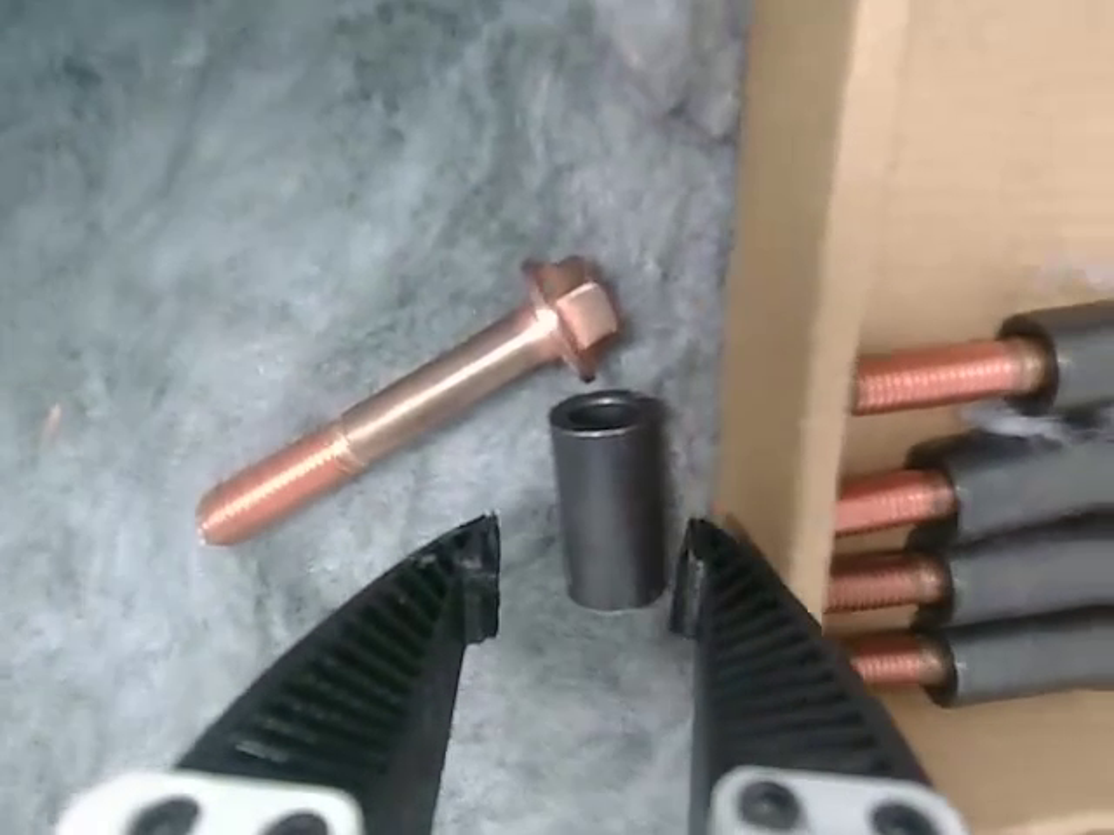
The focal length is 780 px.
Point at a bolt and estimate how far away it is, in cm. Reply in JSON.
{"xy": [409, 409], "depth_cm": 12.1}
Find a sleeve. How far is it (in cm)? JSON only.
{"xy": [610, 505], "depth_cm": 12.4}
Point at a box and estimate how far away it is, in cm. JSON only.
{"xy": [784, 261], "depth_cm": 10.1}
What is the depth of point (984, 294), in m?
0.137
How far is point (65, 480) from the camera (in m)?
0.123
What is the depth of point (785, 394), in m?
0.101
